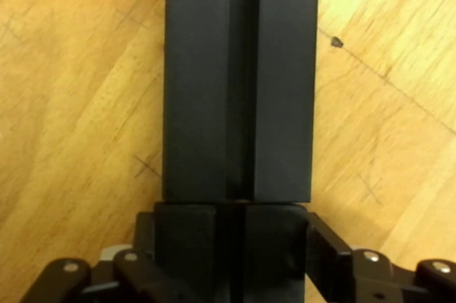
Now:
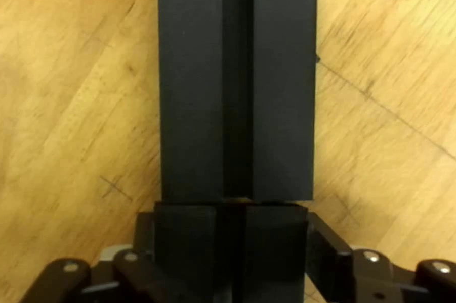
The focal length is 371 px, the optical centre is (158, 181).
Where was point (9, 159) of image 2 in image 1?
[40, 137]
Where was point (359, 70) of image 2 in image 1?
[378, 56]
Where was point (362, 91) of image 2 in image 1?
[381, 76]
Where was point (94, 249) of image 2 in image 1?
[126, 229]
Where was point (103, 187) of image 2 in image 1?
[136, 166]
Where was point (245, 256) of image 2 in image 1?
moved
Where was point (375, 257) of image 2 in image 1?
on the gripper
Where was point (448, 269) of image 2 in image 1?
on the gripper
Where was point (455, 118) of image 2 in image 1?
out of view
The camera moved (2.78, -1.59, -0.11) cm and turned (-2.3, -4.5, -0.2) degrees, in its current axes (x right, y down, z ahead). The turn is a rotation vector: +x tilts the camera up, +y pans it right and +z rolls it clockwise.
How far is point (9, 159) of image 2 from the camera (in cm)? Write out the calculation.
Match in image 1: (40, 137)
Lens distortion: small
With the camera's turn undone = (40, 137) rotated by (2.3, 4.5, 0.2) degrees = (71, 123)
Parallax in x = 71 - 9 = 62 px
Pixels from centre = 71 - 158 = -87 px
Depth = (focal length * move right - pixels from centre * move ahead) / parallax = (371 * 2.78 - (-87) * (-0.11)) / 62 = (1031.38 - 9.57) / 62 = 1021.81 / 62 = 16.5 cm
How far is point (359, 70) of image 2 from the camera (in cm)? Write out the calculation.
Match in image 1: (378, 56)
Lens distortion: small
With the camera's turn undone = (378, 56) rotated by (2.3, 4.5, 0.2) degrees = (424, 33)
Parallax in x = 424 - 359 = 65 px
Pixels from centre = 424 - 158 = 266 px
Depth = (focal length * move right - pixels from centre * move ahead) / parallax = (371 * 2.78 - 266 * (-0.11)) / 65 = (1031.38 - (-29.26)) / 65 = 1060.64 / 65 = 16.3 cm
